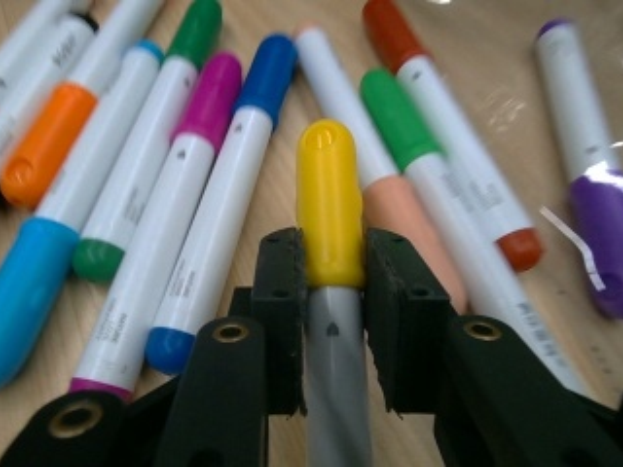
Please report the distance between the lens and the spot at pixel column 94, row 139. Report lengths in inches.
The depth is 5.5 inches.
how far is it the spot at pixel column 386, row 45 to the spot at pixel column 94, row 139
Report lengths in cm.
11.8 centimeters
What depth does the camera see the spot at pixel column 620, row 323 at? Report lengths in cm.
That's 13.0 centimeters.
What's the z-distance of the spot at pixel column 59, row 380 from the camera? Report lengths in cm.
About 11.4 centimeters from the camera.
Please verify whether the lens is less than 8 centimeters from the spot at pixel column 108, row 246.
No
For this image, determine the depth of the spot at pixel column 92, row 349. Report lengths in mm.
Around 105 millimeters.
